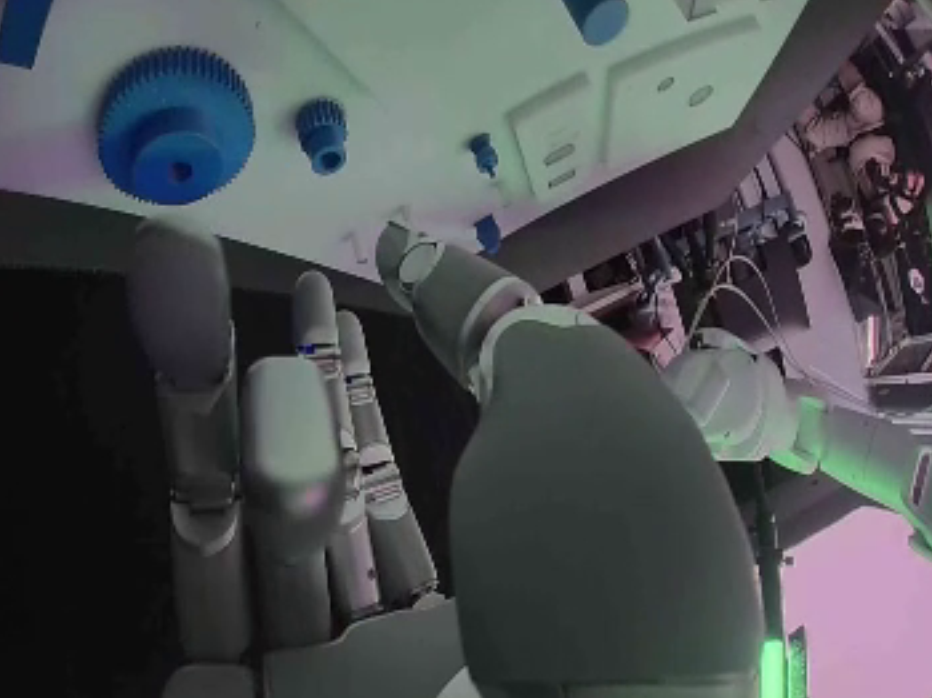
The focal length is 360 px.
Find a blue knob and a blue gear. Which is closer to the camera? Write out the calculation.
Blue knob: pixel (600, 22), depth ≈ 7.9 cm
Blue gear: pixel (320, 129), depth ≈ 13.4 cm
Depths: 7.9 < 13.4
Closer to the camera: blue knob
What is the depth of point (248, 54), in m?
0.097
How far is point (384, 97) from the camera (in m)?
0.145
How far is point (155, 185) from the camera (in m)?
0.102
